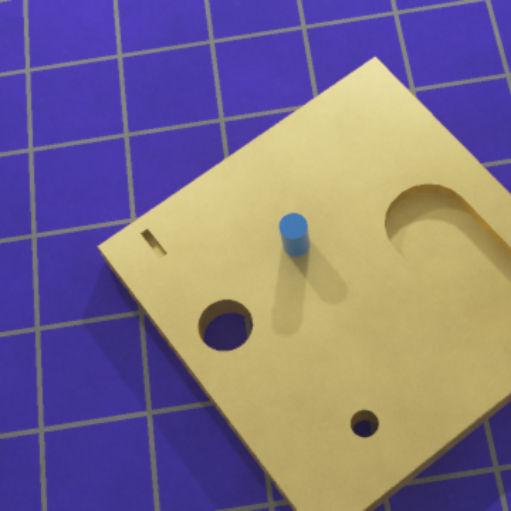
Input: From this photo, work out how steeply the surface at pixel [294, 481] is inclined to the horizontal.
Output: 0°
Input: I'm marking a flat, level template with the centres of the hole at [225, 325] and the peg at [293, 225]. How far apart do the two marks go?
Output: 5.4 centimeters
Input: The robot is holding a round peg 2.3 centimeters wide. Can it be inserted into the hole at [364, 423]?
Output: no
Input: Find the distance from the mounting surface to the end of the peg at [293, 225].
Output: 2.0 centimeters
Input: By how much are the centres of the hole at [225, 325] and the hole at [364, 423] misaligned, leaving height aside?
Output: 8.2 centimeters
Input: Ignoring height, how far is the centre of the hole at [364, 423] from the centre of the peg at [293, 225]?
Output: 9.7 centimeters
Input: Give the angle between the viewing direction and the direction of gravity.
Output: 25°
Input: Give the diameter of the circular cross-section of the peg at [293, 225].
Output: 1.4 centimeters
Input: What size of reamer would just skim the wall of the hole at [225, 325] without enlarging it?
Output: 2.7 centimeters
